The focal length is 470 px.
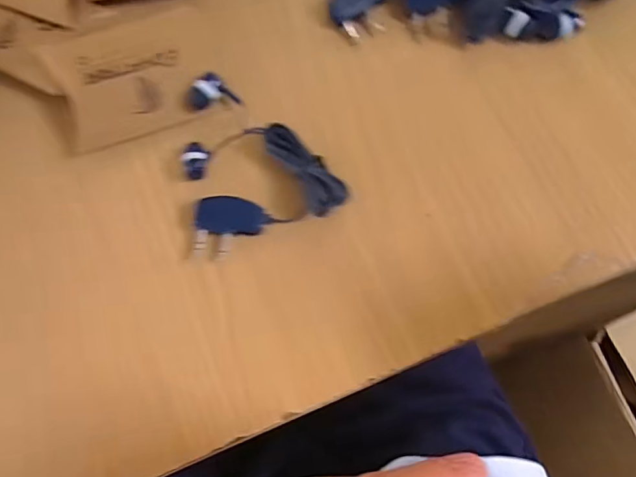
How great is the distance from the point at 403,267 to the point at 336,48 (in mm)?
127

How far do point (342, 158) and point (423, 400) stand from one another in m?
0.225

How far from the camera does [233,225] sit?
23.4cm

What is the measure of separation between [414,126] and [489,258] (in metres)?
0.080

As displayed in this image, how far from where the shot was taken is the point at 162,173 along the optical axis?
244mm

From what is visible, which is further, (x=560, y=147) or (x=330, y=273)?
(x=560, y=147)

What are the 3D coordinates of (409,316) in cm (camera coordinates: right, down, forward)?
(4.4, 3.8, 22.8)

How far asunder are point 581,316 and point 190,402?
57.4 centimetres

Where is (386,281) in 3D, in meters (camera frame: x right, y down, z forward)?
(0.033, 0.022, 0.233)

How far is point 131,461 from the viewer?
0.203 meters

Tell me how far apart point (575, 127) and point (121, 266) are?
248 millimetres

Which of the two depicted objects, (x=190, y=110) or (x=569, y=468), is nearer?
(x=190, y=110)

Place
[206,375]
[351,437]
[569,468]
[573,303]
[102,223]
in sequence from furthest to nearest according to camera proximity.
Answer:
[573,303] → [569,468] → [351,437] → [102,223] → [206,375]

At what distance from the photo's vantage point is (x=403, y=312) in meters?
0.228

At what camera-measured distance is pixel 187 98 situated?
0.249 metres

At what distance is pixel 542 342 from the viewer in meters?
0.524

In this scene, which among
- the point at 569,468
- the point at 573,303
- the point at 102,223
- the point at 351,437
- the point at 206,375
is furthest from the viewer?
the point at 573,303

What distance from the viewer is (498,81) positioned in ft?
0.878

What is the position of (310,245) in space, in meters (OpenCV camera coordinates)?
(-0.004, 0.004, 0.235)

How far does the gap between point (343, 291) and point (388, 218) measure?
4.5 centimetres

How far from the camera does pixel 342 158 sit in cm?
25.2

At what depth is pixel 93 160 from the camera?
0.244 metres

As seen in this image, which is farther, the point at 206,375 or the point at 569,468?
the point at 569,468
